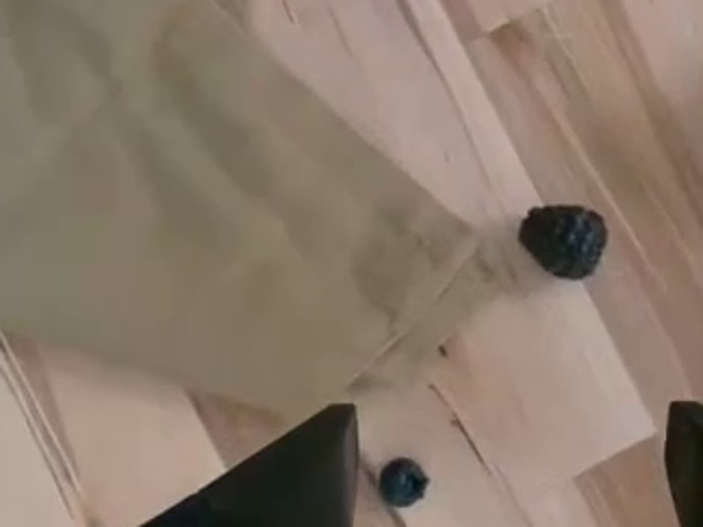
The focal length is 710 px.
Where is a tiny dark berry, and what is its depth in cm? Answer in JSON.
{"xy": [402, 486], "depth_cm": 22.3}
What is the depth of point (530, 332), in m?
0.233
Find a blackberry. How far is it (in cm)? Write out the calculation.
Position in the image: (565, 243)
Edges: (519, 242), (606, 242)
Apparent size = 606 − 519 = 87 px
Physical size ≈ 2.7 cm
Depth = focal length × physical size ÷ apparent size = 710 × 2.7 ÷ 87 = 22.0 cm
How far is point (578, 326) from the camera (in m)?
0.234
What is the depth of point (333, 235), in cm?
22.5
